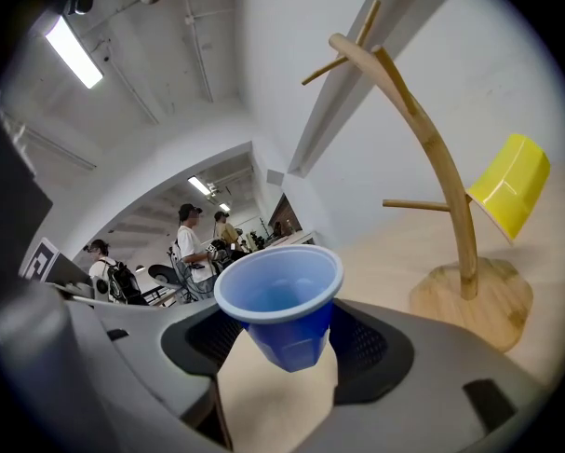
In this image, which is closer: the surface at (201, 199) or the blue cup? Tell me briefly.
Going with the blue cup.
